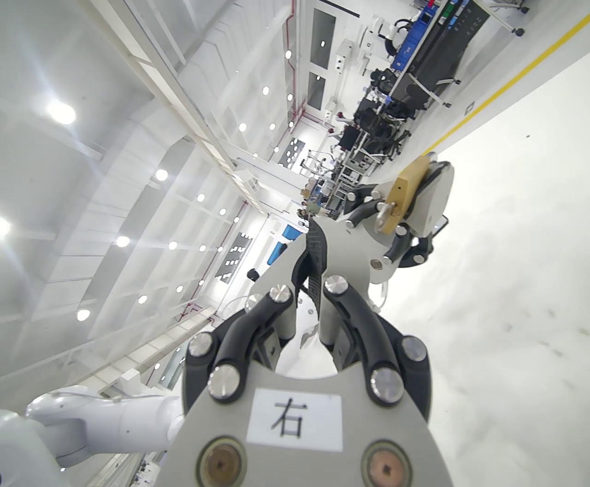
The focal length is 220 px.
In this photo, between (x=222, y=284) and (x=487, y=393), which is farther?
(x=222, y=284)

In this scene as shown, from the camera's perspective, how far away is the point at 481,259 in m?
0.273

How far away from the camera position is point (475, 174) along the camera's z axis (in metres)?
0.358

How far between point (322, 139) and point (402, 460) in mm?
6923

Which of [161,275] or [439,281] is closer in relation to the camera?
[439,281]

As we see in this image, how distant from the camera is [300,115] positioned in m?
6.569

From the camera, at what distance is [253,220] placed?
262.28 inches

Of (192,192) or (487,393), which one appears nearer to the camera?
(487,393)

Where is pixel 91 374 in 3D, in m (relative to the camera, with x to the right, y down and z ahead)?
(-3.735, 2.668, 3.568)

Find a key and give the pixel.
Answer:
(384,217)

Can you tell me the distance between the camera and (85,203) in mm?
2591

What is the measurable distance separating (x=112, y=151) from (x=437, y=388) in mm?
3679

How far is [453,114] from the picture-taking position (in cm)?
238.4

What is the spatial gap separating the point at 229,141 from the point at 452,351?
5.153 meters

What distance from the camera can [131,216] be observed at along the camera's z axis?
337.7 cm

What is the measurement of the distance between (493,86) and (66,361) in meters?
6.376

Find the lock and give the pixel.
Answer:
(408, 188)

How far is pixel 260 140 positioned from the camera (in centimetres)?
595.8

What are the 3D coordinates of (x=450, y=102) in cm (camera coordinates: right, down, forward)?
(186.1, -152.7, 266.8)
